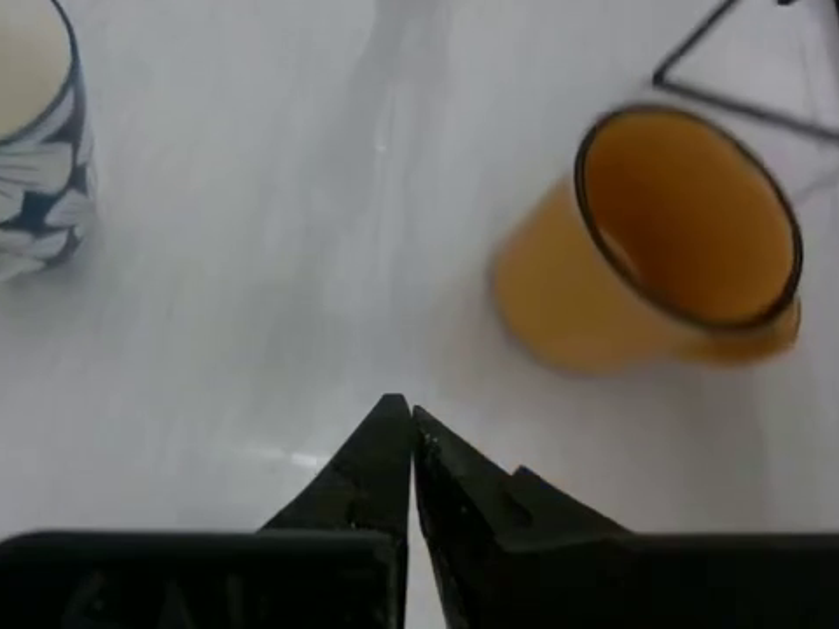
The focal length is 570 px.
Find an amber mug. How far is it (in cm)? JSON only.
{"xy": [649, 262], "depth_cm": 31.8}
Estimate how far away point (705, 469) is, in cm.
30.8
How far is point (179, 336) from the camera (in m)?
0.272
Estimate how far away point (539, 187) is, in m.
0.352
